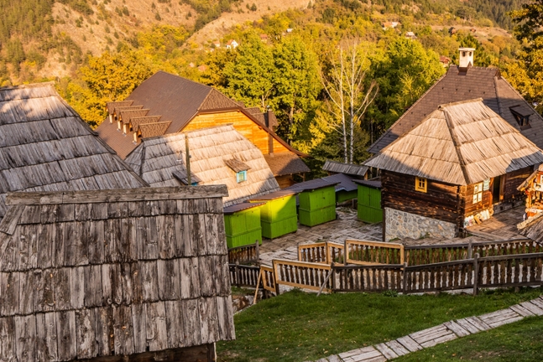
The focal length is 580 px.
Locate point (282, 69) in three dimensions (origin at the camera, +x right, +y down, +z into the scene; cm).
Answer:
(102, -978, 5158)

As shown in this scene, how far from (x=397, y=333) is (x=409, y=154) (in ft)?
38.9

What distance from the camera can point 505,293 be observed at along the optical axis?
15.4 m

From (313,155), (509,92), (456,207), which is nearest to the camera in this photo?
(456,207)

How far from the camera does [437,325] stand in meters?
14.1

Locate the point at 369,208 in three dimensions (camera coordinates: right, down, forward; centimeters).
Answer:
(518, 144, 3033)

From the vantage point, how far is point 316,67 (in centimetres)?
5302

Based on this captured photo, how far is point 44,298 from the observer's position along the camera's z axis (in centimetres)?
1086

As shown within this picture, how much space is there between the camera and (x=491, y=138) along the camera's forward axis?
954 inches

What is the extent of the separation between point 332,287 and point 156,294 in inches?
336

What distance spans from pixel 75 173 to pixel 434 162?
13631 mm

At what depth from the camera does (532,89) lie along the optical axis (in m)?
29.4

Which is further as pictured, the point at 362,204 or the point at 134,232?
the point at 362,204

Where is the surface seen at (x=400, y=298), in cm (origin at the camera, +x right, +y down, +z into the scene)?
(375, 342, 1650)

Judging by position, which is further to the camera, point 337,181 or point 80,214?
point 337,181

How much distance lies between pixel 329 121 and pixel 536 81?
18.0 meters

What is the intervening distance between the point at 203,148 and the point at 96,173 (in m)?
12.5

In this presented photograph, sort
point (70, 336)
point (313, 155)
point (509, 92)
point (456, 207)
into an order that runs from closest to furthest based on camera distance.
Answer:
1. point (70, 336)
2. point (456, 207)
3. point (509, 92)
4. point (313, 155)

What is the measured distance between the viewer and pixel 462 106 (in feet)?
80.6

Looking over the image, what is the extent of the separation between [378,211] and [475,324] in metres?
16.3

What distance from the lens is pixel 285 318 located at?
17.0m

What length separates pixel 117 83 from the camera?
5333 cm

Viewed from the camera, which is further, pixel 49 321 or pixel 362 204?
pixel 362 204
